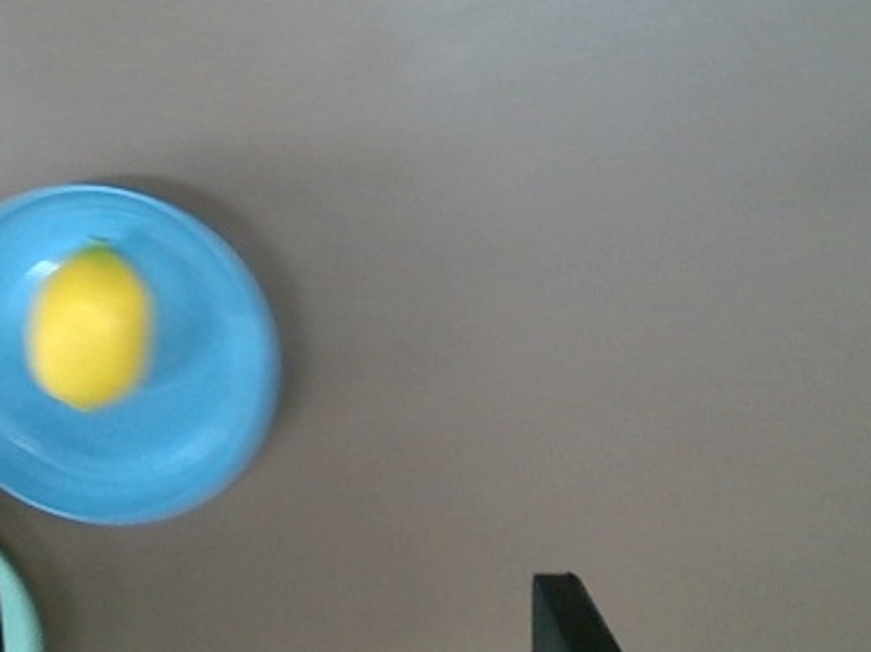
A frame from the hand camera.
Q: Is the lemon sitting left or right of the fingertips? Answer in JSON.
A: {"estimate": "left"}
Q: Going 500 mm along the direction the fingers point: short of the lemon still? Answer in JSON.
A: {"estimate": false}
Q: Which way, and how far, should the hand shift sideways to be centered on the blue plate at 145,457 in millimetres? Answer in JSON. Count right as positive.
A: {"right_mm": -94}
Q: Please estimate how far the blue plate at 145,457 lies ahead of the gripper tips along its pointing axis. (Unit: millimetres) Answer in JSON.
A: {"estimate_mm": 359}
